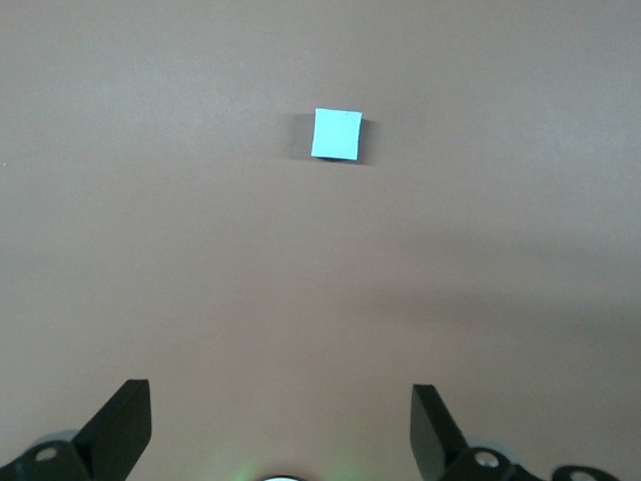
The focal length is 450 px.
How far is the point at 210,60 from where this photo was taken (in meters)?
0.606

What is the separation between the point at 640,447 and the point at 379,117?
2.087 ft

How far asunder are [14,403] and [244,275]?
0.444 metres

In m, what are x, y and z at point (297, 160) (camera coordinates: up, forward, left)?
(0.112, 0.626, 0.033)

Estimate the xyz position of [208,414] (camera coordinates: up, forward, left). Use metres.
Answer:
(-0.275, 0.696, 0.177)

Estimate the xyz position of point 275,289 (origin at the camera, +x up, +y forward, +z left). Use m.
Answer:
(-0.072, 0.658, 0.067)

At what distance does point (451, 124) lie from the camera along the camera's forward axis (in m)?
0.612

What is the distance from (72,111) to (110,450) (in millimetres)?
633

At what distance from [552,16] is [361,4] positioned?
0.251m

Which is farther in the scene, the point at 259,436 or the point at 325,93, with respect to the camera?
the point at 259,436

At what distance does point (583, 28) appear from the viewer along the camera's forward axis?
1.925ft

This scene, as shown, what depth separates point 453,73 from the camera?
0.601m

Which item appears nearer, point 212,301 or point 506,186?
point 506,186

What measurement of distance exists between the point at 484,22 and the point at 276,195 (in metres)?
0.362

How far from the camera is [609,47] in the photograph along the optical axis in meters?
0.590

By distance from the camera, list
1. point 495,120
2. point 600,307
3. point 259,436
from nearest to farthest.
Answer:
point 495,120
point 600,307
point 259,436

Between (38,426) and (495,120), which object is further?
(38,426)

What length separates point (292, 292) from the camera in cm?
65.8

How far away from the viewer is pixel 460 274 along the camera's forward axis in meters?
0.647

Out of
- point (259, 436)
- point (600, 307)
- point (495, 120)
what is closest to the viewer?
point (495, 120)

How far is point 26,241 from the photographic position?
2.154 feet

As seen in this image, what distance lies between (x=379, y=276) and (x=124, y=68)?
46.7 centimetres

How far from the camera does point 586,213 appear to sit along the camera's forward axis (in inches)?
24.68
